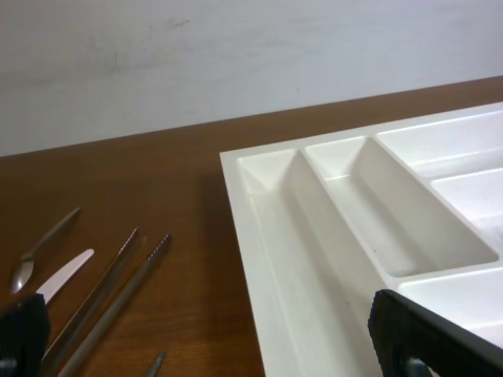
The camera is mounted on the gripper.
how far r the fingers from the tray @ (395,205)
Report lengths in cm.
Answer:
The fingertips are 32 centimetres from the tray @ (395,205).
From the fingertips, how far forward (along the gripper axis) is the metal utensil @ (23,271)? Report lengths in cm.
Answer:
I'd say 21 centimetres.
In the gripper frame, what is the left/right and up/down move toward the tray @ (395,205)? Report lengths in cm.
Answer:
Aligning the claw with the tray @ (395,205) in the end effector's frame takes 19 centimetres right and 10 centimetres down.
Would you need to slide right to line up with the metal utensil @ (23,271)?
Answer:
No
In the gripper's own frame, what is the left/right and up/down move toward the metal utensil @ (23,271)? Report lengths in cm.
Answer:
The alignment correction needed for the metal utensil @ (23,271) in the gripper's frame is 20 centimetres left and 16 centimetres down.
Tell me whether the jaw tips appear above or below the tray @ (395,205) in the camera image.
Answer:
The jaw tips appear below the tray @ (395,205) in the camera image.
